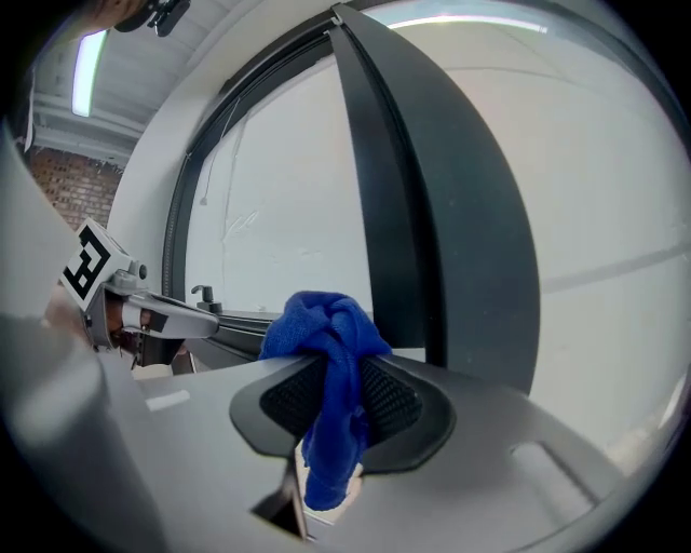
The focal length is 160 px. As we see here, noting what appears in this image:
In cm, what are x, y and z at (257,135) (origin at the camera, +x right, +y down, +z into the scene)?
(-25.3, -39.5, 35.3)

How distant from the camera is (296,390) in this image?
0.066 m

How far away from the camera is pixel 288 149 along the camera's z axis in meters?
0.284

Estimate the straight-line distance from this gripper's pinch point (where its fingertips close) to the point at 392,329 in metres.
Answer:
0.042

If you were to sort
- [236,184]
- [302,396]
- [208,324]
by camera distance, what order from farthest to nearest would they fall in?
[236,184] → [208,324] → [302,396]

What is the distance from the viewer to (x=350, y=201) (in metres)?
0.216

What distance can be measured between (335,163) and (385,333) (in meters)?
0.252

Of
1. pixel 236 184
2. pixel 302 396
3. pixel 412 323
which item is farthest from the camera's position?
pixel 236 184

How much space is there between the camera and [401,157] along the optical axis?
0.330ft

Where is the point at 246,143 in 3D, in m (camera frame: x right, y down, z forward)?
(-0.303, -0.398, 0.377)

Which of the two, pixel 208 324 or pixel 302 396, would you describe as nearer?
pixel 302 396

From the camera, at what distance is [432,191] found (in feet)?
0.278

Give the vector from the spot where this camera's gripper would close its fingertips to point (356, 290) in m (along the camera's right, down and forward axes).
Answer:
(0.022, -0.030, 0.100)

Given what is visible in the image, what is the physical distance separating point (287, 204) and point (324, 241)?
112 mm

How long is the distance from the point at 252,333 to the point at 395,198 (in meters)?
0.214

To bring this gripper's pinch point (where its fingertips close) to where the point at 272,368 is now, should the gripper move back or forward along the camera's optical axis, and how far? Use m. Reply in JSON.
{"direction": "back", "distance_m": 0.040}

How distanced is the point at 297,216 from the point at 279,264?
8.7cm

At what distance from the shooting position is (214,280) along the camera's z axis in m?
0.382

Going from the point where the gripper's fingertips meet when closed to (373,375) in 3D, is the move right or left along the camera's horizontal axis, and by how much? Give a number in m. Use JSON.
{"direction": "right", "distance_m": 0.023}

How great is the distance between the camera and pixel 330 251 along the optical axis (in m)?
0.226

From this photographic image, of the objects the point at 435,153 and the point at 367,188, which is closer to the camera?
the point at 435,153

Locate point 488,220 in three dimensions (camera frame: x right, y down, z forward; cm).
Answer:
(7.8, -2.8, 6.9)

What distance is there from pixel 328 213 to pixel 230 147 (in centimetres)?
57.6

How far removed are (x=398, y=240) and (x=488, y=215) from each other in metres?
0.056

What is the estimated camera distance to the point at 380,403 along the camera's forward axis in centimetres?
7.2

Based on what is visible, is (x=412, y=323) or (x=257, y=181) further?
(x=257, y=181)

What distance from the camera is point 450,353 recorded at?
0.076 m
